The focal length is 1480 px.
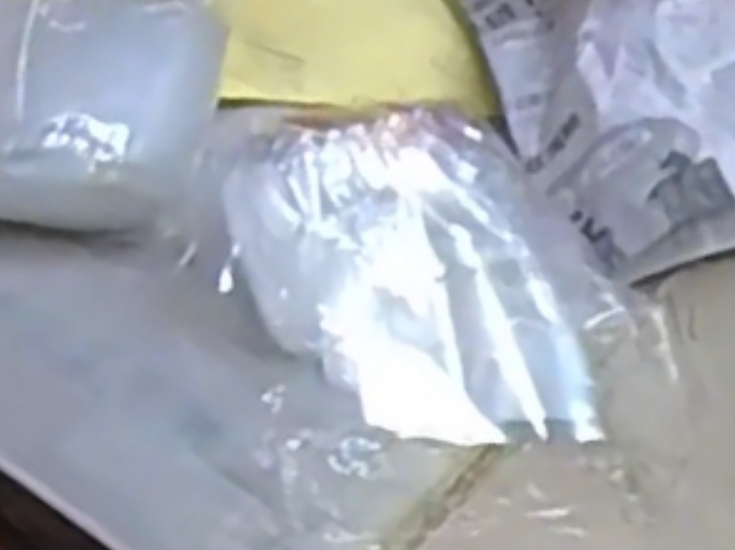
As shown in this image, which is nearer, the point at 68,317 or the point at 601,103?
the point at 68,317

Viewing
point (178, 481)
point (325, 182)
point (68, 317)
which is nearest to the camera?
point (178, 481)

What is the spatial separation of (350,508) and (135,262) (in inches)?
6.81

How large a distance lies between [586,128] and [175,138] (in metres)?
0.216

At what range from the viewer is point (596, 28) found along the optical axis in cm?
80.3

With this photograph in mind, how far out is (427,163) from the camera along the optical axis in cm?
78.8

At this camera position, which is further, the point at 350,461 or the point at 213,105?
the point at 213,105

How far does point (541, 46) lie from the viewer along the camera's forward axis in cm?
85.3

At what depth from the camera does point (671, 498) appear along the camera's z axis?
0.643 m

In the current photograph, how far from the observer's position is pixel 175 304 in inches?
27.20

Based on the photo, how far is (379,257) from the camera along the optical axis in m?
0.732

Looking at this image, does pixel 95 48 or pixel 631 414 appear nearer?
pixel 631 414

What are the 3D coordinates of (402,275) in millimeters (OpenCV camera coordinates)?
(17, 0, 722)

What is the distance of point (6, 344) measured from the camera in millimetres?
677

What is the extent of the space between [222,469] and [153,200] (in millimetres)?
164

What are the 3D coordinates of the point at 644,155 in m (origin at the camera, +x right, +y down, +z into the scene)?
(0.142, -0.061, 0.754)

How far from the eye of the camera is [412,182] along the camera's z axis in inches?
30.54

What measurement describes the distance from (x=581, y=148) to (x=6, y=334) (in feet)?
1.017

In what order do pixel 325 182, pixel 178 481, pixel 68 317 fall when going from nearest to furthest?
pixel 178 481
pixel 68 317
pixel 325 182

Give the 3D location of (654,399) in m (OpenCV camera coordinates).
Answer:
(0.133, 0.058, 0.682)

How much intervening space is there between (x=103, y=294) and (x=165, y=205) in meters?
0.057

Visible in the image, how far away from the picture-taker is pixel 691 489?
0.646 meters

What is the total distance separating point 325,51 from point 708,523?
0.381m
